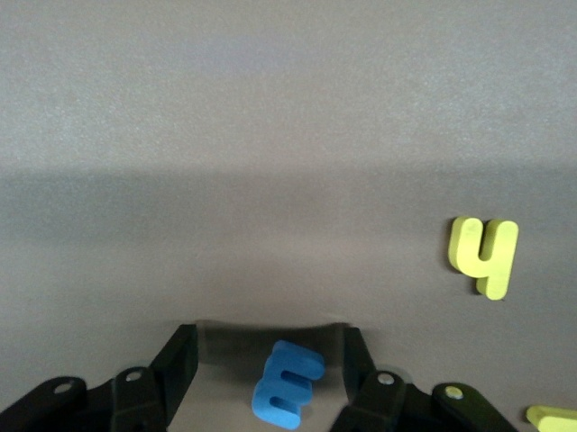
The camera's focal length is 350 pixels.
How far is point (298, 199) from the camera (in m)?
0.143
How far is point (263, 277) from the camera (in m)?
0.149
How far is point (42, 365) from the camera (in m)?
0.158
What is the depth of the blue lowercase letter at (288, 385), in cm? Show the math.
True size ~ 2.3 cm
Endpoints: (263, 375), (312, 396)
Apparent size = sqrt((312 - 263)**2 + (396 - 375)**2) = 53 px
Depth = focal length * true size / apparent size = 350 * 2.3 / 53 = 15.2 cm
